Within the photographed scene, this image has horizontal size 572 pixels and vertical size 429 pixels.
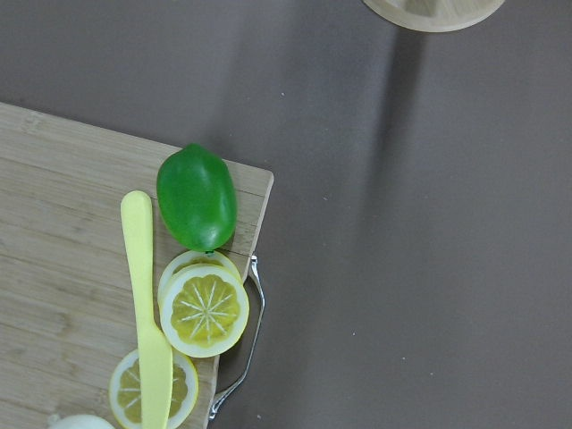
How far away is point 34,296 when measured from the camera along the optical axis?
0.295 metres

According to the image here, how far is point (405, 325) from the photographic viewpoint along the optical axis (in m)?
0.304

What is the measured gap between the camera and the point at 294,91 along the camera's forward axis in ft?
1.099

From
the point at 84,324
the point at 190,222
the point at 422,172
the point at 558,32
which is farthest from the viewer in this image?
the point at 558,32

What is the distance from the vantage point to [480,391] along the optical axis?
297 mm

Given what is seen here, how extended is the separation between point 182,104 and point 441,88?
209 mm

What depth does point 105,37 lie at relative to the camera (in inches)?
13.49

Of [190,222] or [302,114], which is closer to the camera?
[190,222]

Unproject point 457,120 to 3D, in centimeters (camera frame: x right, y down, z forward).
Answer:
(13.6, -7.5, 33.1)

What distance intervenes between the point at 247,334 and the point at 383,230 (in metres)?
0.129

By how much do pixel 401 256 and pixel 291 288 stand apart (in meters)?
0.087

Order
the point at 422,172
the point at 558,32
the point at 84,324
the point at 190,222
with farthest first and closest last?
the point at 558,32
the point at 422,172
the point at 84,324
the point at 190,222

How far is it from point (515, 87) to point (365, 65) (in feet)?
0.404

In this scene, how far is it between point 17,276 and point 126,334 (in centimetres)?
9.1

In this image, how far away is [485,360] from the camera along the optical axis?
11.81 inches

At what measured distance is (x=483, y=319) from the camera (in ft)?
1.001

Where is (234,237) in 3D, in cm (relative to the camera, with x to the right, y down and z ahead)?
(-3.8, 1.7, 29.8)

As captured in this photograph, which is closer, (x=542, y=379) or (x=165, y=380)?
(x=165, y=380)

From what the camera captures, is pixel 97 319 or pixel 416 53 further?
pixel 416 53

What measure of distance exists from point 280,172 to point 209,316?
12.2cm

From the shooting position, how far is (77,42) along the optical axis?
1.121 ft

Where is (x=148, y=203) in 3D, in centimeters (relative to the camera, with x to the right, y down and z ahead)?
(-10.0, -0.7, 29.7)

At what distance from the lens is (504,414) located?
29.4 centimetres
